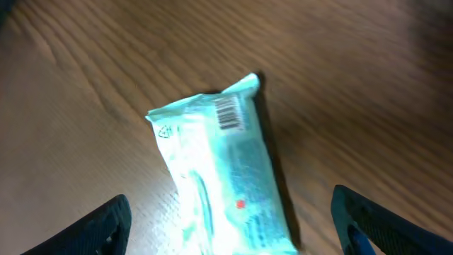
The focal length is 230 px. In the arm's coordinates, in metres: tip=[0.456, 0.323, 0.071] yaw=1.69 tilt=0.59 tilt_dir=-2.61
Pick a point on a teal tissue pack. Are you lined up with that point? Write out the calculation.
Teal tissue pack: pixel (207, 128)
Where the gripper would land: (243, 193)
Error right in the image ≈ -0.023 m
Error up in the image ≈ 0.038 m
Image right, in the arm's axes = (cos(yaw), sin(yaw)) = (cos(1.69), sin(1.69)) = (-0.119, 0.993)
Image up, in the arm's axes = (-sin(yaw), cos(yaw)) = (-0.993, -0.119)
Move = error right · image right + error up · image up = -0.023 · (-0.119, 0.993) + 0.038 · (-0.993, -0.119) = (-0.035, -0.027) m
New position = tip + move = (0.456, 0.323) + (-0.035, -0.027) = (0.421, 0.296) m
Length of the move = √((-0.035)² + (-0.027)²) = 0.044 m
Lined up (within 0.02 m)? 0.044 ≥ 0.02, so no
